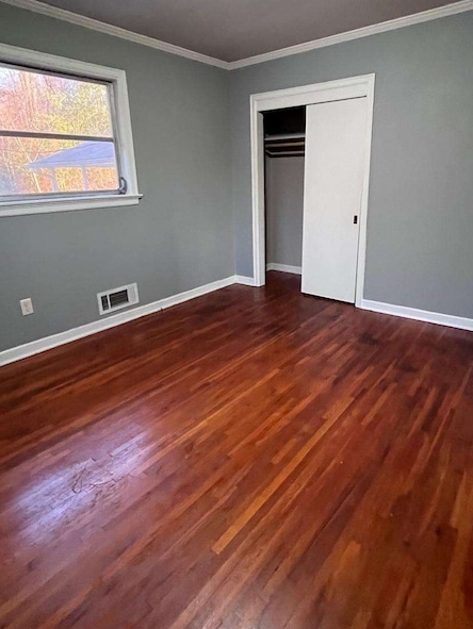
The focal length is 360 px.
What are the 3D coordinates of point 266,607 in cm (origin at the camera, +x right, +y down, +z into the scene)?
(10, 93, 125)

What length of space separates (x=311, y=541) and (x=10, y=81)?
132 inches

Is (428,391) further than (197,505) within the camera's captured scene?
Yes

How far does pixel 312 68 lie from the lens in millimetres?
3229

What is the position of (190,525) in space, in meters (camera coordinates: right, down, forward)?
(-0.18, 0.83, 1.54)

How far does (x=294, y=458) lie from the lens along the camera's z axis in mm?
1838

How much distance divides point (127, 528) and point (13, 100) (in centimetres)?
287

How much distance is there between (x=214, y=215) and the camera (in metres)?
4.16

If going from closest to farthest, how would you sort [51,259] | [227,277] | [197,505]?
[197,505] < [51,259] < [227,277]

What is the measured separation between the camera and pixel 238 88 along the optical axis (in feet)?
12.6

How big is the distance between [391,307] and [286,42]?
277cm

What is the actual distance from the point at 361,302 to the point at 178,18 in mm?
3022

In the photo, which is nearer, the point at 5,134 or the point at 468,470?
the point at 468,470

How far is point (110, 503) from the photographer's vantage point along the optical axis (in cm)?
166

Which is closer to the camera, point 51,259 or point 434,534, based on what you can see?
point 434,534

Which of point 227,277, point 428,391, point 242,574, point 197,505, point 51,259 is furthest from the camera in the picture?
point 227,277

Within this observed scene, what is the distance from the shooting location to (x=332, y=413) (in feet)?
7.01

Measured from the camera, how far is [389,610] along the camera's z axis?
1.22 m

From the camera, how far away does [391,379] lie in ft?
7.99

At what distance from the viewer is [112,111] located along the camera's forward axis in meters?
3.04

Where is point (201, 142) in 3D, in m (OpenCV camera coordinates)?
(-0.38, -1.94, 3.78)

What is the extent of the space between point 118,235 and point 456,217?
298 cm

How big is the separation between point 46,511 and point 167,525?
0.54 metres
